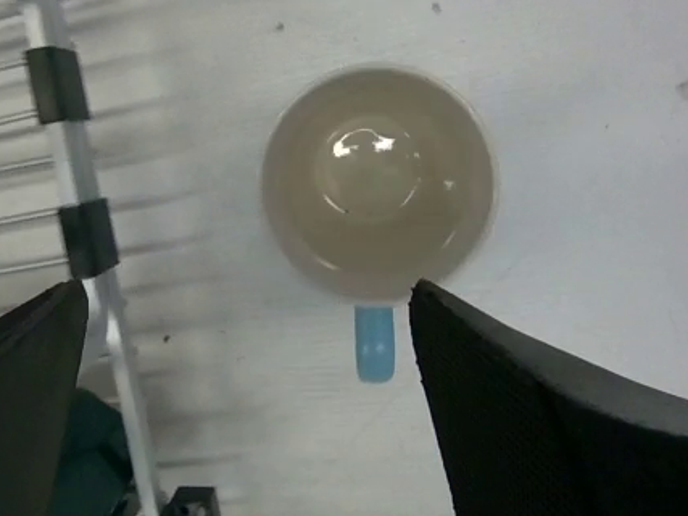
the light blue mug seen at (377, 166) distance along gripper axis: 3.1 inches
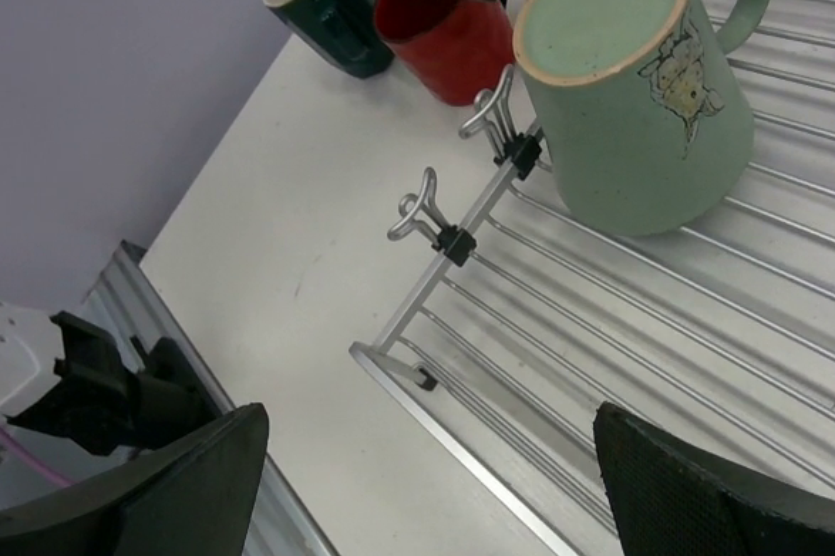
the red cup distance along gripper axis: 13.0 inches
